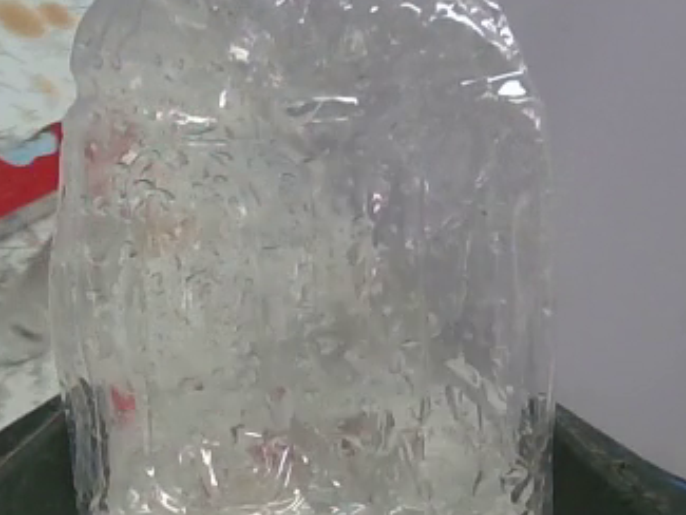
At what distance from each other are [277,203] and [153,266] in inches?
0.85

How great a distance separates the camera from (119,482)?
0.126 m

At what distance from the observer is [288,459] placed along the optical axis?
0.128 metres

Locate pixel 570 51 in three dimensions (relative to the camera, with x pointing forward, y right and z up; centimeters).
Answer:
(72.0, 19.3, 17.4)

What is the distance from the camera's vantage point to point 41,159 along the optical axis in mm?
496

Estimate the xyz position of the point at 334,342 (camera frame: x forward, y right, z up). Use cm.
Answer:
(13.2, -0.1, -1.4)

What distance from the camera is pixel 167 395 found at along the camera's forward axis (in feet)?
0.417

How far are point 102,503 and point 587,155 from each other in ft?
2.171

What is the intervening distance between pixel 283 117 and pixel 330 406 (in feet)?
0.150

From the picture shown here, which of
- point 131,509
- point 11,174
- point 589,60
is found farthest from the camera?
point 589,60

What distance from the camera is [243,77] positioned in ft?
0.417

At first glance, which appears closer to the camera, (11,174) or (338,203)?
(338,203)

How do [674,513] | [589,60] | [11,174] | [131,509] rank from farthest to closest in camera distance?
[589,60], [11,174], [131,509], [674,513]

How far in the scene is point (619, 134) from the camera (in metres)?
0.710

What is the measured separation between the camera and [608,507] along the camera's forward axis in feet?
0.329

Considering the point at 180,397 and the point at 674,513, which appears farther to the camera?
the point at 180,397

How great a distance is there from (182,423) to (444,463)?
0.042 m

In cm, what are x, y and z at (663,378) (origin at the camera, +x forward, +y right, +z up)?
(72.0, 27.9, -10.6)

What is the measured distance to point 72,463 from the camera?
12.4 cm

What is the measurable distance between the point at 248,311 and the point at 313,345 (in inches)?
0.47

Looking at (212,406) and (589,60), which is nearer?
(212,406)

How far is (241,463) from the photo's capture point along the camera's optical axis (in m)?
0.128
